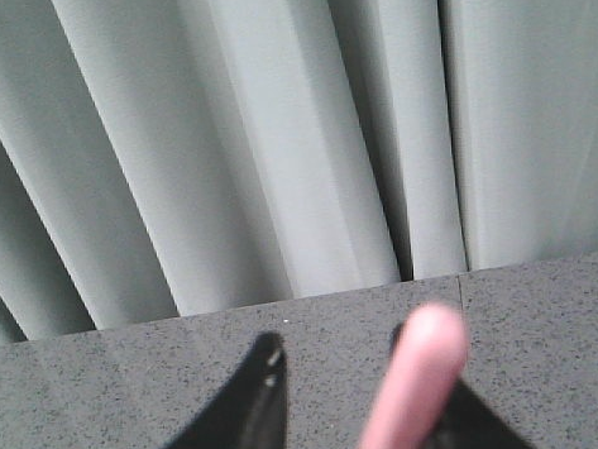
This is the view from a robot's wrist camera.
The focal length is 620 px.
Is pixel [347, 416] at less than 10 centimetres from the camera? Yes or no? No.
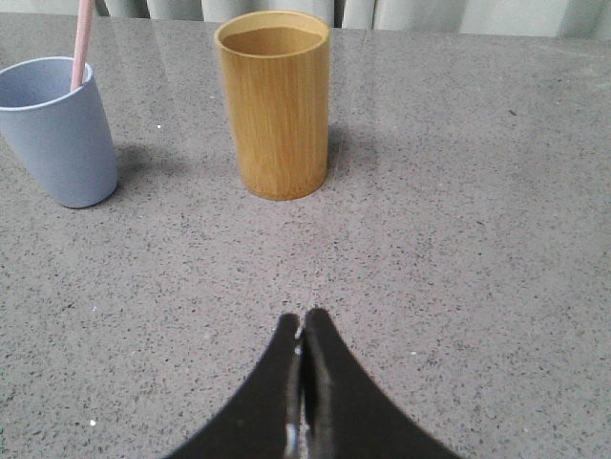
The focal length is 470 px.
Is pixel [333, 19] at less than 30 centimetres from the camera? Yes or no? No.
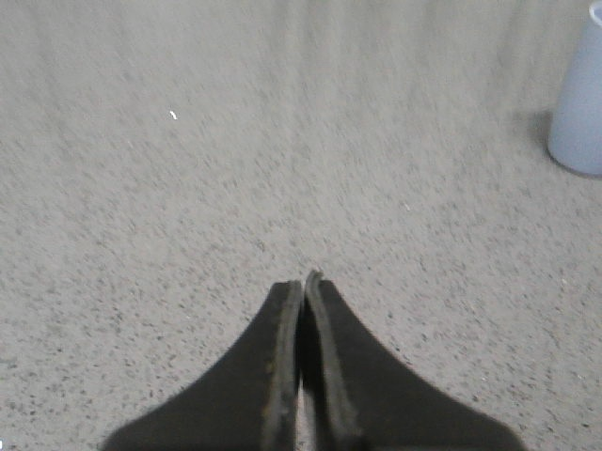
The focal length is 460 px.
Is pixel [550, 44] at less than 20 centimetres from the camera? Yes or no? No.
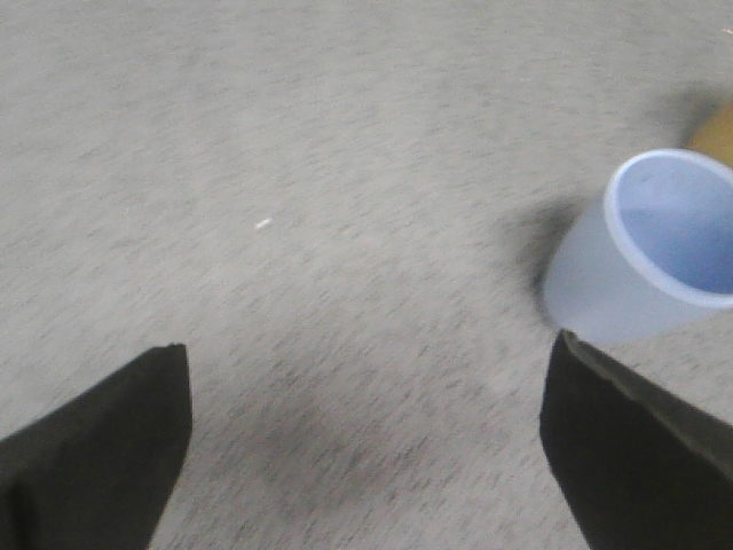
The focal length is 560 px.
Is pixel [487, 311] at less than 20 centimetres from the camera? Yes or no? No.
